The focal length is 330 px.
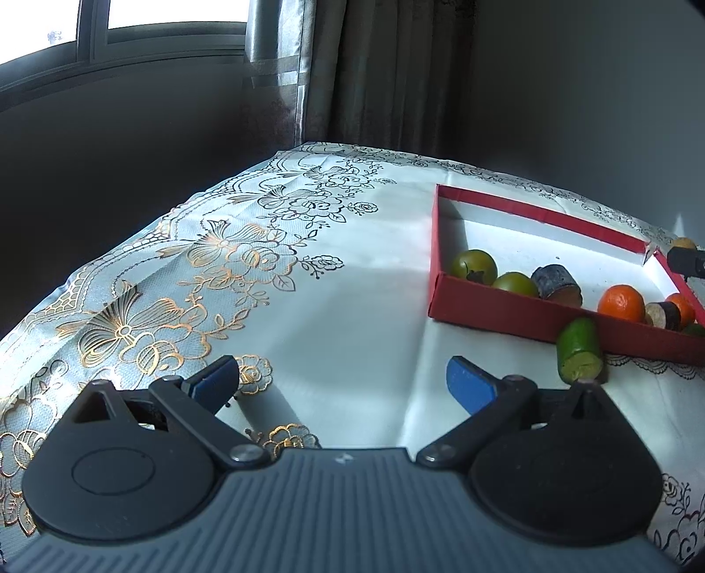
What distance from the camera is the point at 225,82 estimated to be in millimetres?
617

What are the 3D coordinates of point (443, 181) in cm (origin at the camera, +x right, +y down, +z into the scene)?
(14.7, -14.4, 45.3)

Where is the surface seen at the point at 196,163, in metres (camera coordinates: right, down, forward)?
(-0.333, -0.264, 0.660)

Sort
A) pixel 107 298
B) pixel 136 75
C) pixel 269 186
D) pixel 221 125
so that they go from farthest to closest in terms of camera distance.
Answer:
pixel 221 125, pixel 136 75, pixel 269 186, pixel 107 298

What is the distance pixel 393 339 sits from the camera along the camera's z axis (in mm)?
188

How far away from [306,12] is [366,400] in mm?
693

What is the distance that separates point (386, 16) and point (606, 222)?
2.230 feet

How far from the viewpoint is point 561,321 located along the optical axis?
0.17 m

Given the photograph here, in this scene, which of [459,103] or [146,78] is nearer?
[146,78]

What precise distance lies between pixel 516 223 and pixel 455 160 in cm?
105.0

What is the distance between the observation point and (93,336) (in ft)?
0.52

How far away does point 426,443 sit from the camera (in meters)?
0.13

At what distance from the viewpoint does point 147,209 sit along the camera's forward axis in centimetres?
62.1

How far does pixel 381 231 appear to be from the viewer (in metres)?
0.30

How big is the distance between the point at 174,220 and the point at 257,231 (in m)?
0.10

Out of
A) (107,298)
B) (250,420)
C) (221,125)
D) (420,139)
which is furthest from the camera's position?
(420,139)

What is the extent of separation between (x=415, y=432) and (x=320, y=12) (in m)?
0.72

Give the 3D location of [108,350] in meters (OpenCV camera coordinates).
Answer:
(-0.139, 0.042, 0.155)

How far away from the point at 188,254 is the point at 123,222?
0.50 meters

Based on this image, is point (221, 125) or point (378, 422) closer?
point (378, 422)

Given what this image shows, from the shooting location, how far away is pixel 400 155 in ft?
1.88

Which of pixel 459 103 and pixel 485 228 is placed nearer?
pixel 485 228

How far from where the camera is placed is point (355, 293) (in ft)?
0.73
